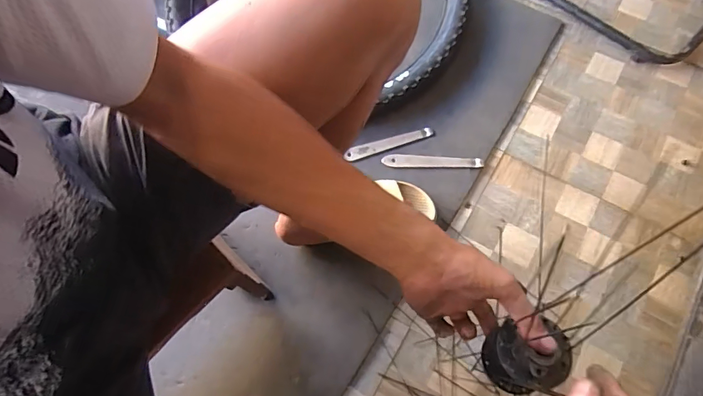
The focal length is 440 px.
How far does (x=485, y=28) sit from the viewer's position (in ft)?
3.254

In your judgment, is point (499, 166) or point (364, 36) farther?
point (499, 166)

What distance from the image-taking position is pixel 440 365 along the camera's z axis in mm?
752

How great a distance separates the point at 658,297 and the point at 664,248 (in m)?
0.097

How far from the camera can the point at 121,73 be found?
27.1 centimetres

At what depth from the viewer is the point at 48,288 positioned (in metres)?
0.283

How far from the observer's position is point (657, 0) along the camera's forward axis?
103.7 cm

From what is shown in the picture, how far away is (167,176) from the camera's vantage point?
0.490 m

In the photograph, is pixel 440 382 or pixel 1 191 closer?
pixel 1 191

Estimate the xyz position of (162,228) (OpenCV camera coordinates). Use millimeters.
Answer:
(-215, 35, 494)

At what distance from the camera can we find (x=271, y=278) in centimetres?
80.7

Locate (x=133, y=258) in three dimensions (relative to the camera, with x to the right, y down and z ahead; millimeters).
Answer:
(-230, 64, 460)

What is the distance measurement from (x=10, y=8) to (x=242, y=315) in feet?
2.114

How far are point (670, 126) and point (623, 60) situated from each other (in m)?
0.184

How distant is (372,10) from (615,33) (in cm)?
91.0

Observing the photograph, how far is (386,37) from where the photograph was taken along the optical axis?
0.389m

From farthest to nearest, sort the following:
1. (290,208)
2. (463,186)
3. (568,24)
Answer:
(568,24)
(463,186)
(290,208)

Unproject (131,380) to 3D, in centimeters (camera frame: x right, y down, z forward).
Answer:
(-21.9, 18.2, 43.4)

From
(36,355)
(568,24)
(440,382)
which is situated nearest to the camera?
(36,355)

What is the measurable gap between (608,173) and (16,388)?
3.146 ft

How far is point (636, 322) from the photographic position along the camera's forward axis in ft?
2.486

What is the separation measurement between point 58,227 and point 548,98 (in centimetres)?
93.8
